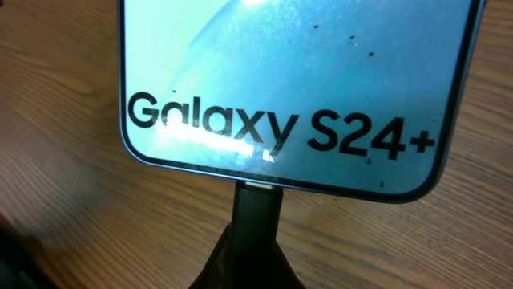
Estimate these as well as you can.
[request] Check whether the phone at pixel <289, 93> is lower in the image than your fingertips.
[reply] No.
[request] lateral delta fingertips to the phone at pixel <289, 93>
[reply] 8 mm right, roughly.
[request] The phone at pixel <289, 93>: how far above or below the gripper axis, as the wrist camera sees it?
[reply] Just 58 mm up.
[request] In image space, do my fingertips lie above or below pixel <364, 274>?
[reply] In the image, the fingertips are above pixel <364, 274>.
